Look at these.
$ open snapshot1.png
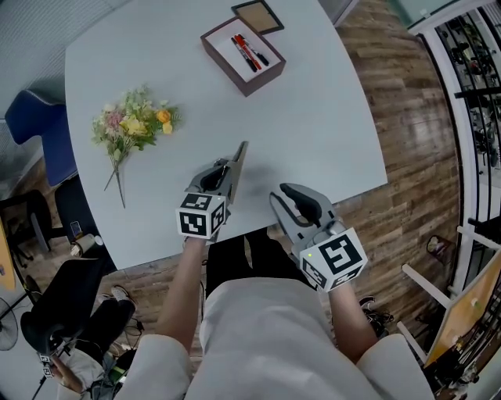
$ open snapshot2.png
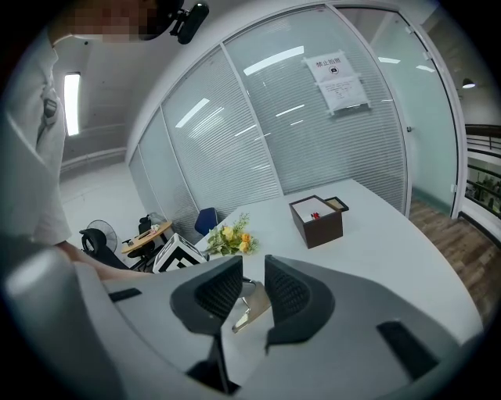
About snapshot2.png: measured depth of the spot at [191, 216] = 159 cm.
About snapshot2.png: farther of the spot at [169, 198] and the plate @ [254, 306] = The spot at [169, 198].
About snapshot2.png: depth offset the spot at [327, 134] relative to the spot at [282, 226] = 16 cm.
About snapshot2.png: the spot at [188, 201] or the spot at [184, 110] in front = The spot at [184, 110].
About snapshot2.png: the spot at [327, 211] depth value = 37 cm.
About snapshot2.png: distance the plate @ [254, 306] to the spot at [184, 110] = 168 cm.
